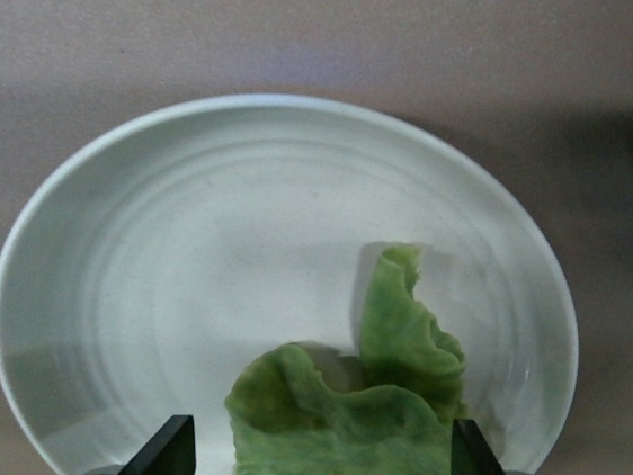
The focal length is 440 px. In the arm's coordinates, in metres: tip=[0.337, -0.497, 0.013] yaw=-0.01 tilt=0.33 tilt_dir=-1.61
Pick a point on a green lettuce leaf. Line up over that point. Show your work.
Green lettuce leaf: at (349, 438)
Where the gripper would land: (325, 428)
Gap right in the picture ≈ 0.010 m
Gap up in the picture ≈ -0.004 m
Picture right, in the arm's axes = (cos(yaw), sin(yaw)) = (cos(-0.01), sin(-0.01)) = (1.000, -0.010)
Picture up, in the arm's axes = (-sin(yaw), cos(yaw)) = (0.010, 1.000)
Move = gap right · picture right + gap up · picture up = 0.010 · (1.000, -0.010) + (-0.004) · (0.010, 1.000) = (0.010, -0.004) m
New position = tip + move = (0.337, -0.497) + (0.010, -0.004) = (0.347, -0.501) m
Length of the move = √(0.010² + (-0.004)²) = 0.011 m
Lined up already (within 0.02 m)? 0.011 < 0.02, so yes
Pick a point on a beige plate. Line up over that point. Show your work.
Beige plate: at (190, 259)
Where the gripper would land: (325, 428)
Gap right in the picture ≈ -0.044 m
Gap up in the picture ≈ 0.068 m
Picture right, in the arm's axes = (cos(yaw), sin(yaw)) = (cos(-0.01), sin(-0.01)) = (1.000, -0.010)
Picture up, in the arm's axes = (-sin(yaw), cos(yaw)) = (0.010, 1.000)
Move = gap right · picture right + gap up · picture up = -0.044 · (1.000, -0.010) + 0.068 · (0.010, 1.000) = (-0.043, 0.068) m
New position = tip + move = (0.337, -0.497) + (-0.043, 0.068) = (0.294, -0.429) m
Length of the move = √((-0.043)² + 0.068²) = 0.080 m
Lined up already (within 0.02 m)? 0.080 ≥ 0.02, so no
